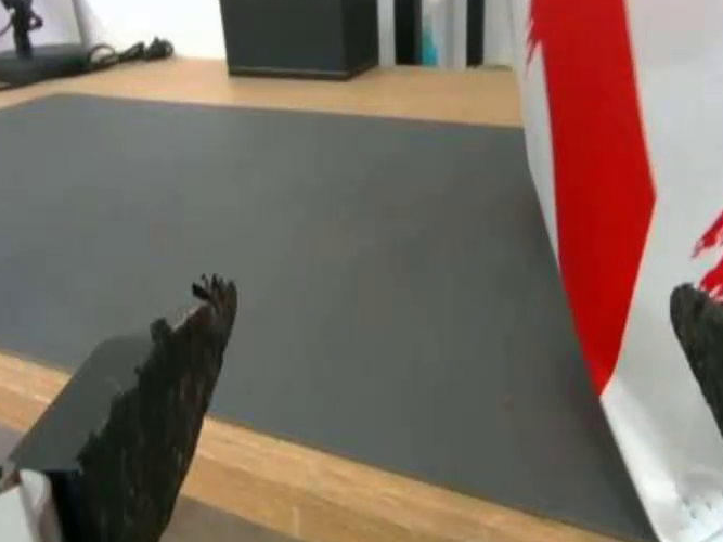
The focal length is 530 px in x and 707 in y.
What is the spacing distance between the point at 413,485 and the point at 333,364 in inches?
2.90

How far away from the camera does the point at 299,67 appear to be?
0.78 metres

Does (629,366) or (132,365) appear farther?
(629,366)

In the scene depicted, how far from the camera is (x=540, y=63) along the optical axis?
0.691 feet

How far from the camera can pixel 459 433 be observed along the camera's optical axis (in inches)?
8.85

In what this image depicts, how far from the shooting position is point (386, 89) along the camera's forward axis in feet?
2.31

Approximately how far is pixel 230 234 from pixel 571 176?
0.26m

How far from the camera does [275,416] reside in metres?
0.24

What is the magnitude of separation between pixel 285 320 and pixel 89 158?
1.149 feet

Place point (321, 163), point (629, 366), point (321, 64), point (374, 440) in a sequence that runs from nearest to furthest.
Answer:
1. point (629, 366)
2. point (374, 440)
3. point (321, 163)
4. point (321, 64)

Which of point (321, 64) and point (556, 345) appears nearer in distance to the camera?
point (556, 345)

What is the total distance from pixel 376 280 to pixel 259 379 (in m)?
0.09

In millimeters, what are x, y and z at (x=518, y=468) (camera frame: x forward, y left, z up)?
(208, -65, -61)

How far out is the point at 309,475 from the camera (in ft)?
0.73

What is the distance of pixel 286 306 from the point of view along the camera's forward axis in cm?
31.1

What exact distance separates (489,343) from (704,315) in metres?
0.16

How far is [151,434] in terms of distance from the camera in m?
0.09

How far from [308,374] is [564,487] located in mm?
128

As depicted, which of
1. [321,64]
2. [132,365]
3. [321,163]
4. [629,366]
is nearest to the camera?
[132,365]

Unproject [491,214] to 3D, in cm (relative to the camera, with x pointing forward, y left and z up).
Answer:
(38.3, -9.7, 3.1)

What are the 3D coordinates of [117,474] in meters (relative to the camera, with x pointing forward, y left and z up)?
(0.083, 0.037, -0.024)

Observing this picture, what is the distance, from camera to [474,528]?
19.2 cm

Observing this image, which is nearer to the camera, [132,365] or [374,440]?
[132,365]
